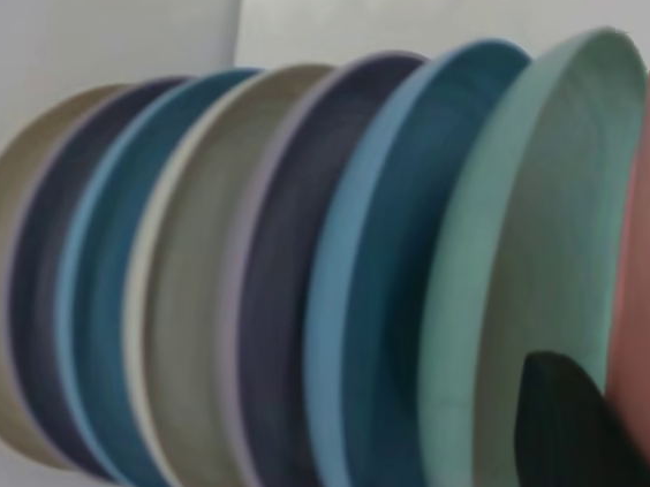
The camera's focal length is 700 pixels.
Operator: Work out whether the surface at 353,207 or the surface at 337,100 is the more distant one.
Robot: The surface at 337,100.
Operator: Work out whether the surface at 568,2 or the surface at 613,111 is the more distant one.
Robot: The surface at 568,2.
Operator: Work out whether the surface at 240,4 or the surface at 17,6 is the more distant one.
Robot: The surface at 240,4.
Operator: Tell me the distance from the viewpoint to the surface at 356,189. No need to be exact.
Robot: 20 cm.
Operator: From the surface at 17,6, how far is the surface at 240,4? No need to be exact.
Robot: 16 cm.
